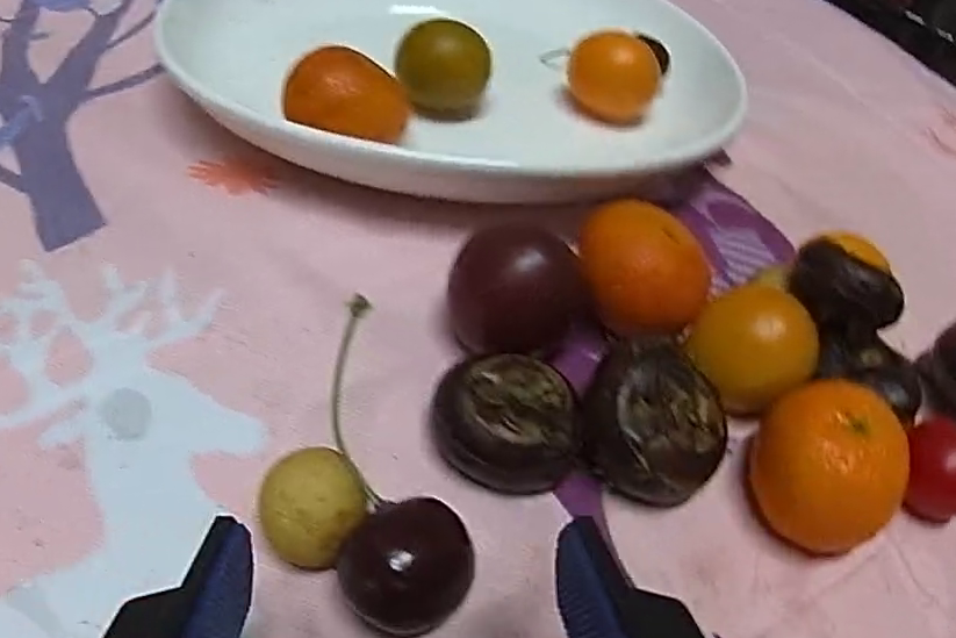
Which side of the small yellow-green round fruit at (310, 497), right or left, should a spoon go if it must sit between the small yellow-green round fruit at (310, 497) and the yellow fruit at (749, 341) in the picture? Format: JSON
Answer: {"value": "right"}
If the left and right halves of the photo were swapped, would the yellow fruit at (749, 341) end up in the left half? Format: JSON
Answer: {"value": "yes"}
